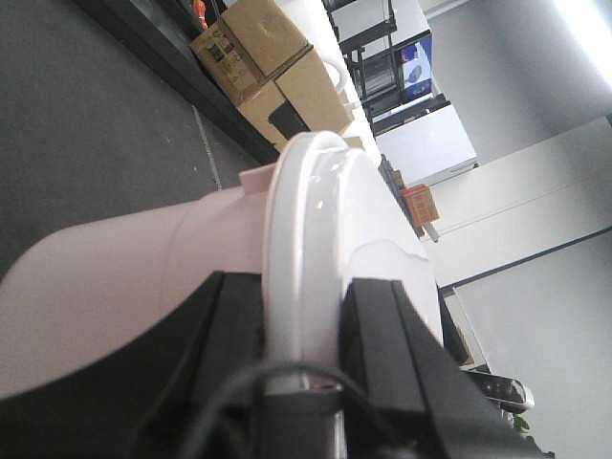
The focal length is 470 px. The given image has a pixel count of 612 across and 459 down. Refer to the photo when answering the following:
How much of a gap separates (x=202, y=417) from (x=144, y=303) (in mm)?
110

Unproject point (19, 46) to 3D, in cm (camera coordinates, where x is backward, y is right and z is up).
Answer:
(-54.5, -31.5, 18.6)

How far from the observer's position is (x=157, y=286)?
0.576 ft

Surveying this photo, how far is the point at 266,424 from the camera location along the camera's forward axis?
0.297ft

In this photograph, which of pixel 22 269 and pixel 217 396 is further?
pixel 22 269

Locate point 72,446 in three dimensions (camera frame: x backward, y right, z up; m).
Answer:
(-0.055, -0.026, -0.028)

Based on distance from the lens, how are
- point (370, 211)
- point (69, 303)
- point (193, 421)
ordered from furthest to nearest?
point (69, 303)
point (370, 211)
point (193, 421)

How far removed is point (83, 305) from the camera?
0.609 ft

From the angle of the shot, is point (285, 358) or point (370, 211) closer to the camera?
point (285, 358)

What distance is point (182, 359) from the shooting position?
0.078 meters

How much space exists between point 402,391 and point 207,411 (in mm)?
31

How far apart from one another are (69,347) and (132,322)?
31 millimetres

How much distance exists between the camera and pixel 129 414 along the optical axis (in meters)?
0.063

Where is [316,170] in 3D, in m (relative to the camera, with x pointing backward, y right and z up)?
(-0.130, 0.006, 0.010)

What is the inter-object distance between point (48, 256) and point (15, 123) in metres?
0.361

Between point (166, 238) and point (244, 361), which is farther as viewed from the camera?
point (166, 238)

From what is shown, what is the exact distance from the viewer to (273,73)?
117.9cm

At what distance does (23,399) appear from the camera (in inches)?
2.53

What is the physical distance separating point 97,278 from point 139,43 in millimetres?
755

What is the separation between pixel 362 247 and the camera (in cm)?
14.0

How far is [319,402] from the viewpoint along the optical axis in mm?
90

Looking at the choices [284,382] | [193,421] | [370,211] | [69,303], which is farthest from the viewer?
[69,303]
